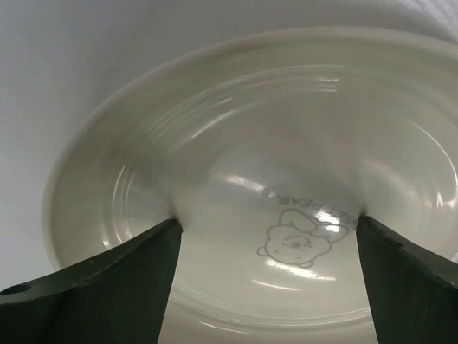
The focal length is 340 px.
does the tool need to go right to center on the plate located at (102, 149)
no
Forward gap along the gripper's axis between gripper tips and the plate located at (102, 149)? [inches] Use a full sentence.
The remaining forward travel before the fingers are even with the plate located at (102, 149) is 0.2 in.
